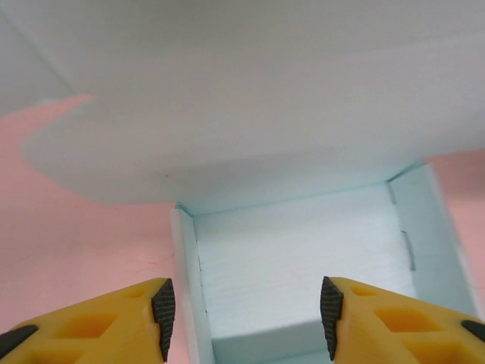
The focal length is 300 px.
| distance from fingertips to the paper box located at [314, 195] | 13cm |
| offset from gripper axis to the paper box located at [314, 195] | right 5cm and down 3cm |
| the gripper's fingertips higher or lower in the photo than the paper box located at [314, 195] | lower |
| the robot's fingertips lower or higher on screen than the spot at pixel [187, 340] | higher |
